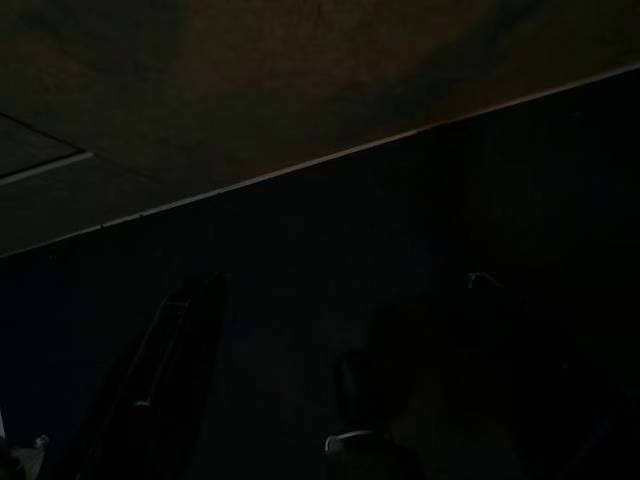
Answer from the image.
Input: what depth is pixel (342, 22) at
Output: It's roughly 30.4 centimeters from the lens.
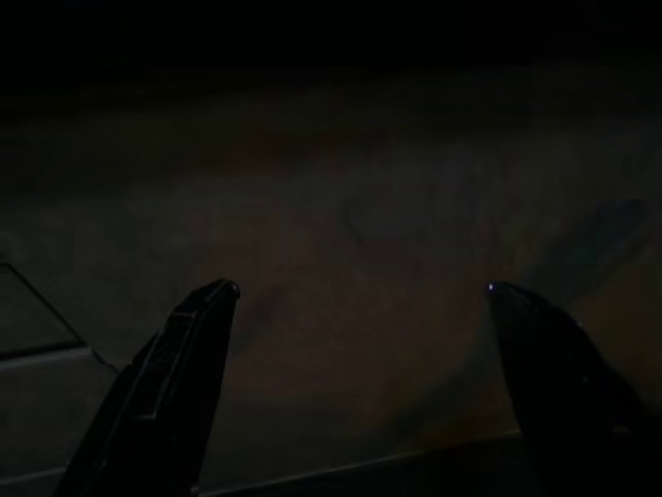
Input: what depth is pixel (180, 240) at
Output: It's roughly 25.2 centimeters from the lens.
